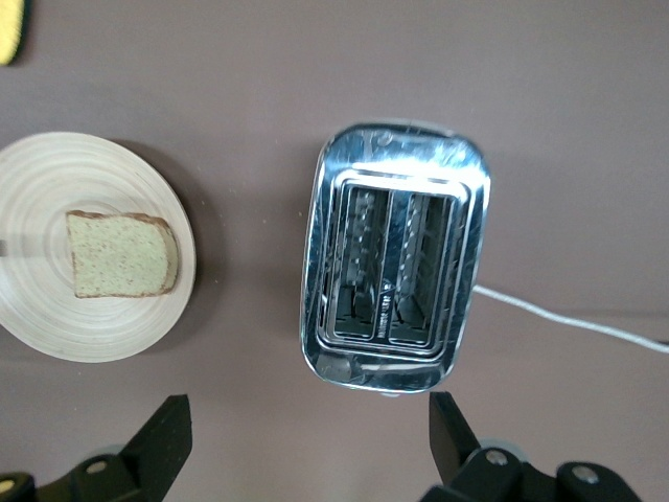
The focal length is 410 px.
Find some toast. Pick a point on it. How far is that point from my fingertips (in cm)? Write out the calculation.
Where the fingertips would meet: at (310, 400), depth ~ 16.4 cm
Toast: at (120, 255), depth ~ 52.2 cm
Ahead = object depth - fingertip depth = 52.2 - 16.4 = 35.8 cm
Right of the fingertips ~ -27.0 cm
Down from the fingertips ~ -5.6 cm
Total distance = sqrt(ahead**2 + right**2 + down**2) = sqrt(35.8**2 + (-27.0)**2 + (-5.6)**2) = 45.2 cm
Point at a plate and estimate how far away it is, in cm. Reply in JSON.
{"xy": [94, 324], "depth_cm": 56.0}
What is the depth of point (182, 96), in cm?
51.6
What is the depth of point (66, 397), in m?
0.61
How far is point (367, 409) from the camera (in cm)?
59.2
